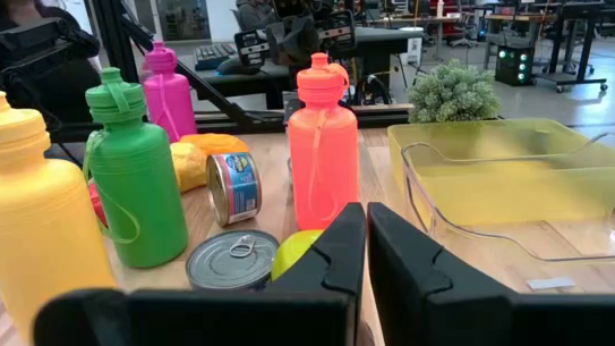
Q: Robot, how far are your fingertips from the yellow bin located at (506, 170)? (in millimeters) Use a full sentence.
A: The yellow bin located at (506, 170) lies roughly 340 mm from the fingertips.
Q: How far to the side of the end effector does the matte orange bottle located at (31, 214) lie? (in millimeters) Use a full sentence.
A: Relative to the jaws, the side-to-side position of the matte orange bottle located at (31, 214) is 215 mm to the left.
Q: How far forward must the end effector still travel before its fingertips draw even with the tin can located at (232, 174)? (in millimeters) Use a full sentence.
A: The approach depth from the fingertips to the tin can located at (232, 174) is about 281 mm.
Q: Is the tin can located at (232, 174) on the gripper's right or left side? Use a full sentence.
A: Compared with the jaws, the tin can located at (232, 174) is off to the left.
Q: Find the depth of the matte orange bottle located at (31, 214). (in millimeters) Use a full sentence.
A: The camera is separated from the matte orange bottle located at (31, 214) by 249 mm.
